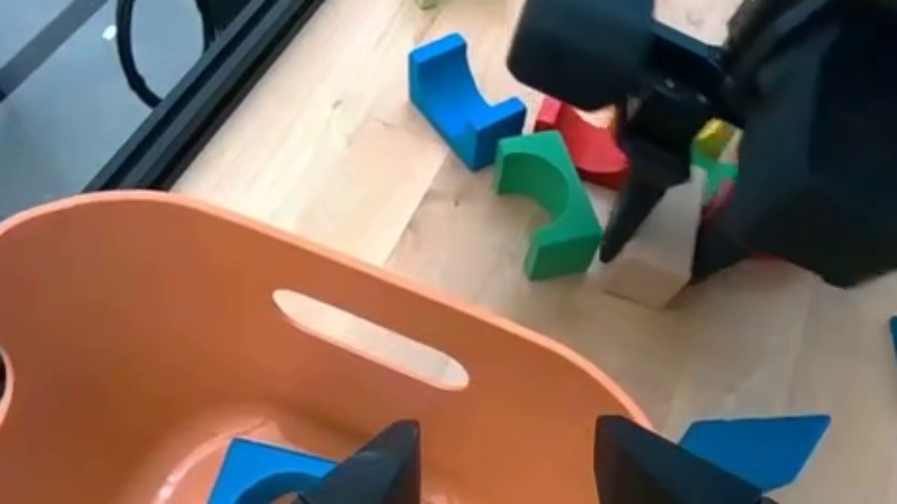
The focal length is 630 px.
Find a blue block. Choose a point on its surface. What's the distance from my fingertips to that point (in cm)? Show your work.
Where the fingertips would meet: pixel (507, 457), depth ≈ 11.0 cm
Blue block: pixel (472, 122), depth ≈ 29.6 cm
Ahead = object depth − fingertip depth = 29.6 − 11.0 = 18.6 cm
Right of the fingertips ≈ 0.1 cm
Down from the fingertips ≈ -12.6 cm
Distance = √(ahead² + right² + down²) = √(18.6² + 0.1² + (-12.6)²) = 22.5 cm
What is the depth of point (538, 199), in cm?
30.7
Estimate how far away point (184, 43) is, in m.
1.390
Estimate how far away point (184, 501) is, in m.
0.238
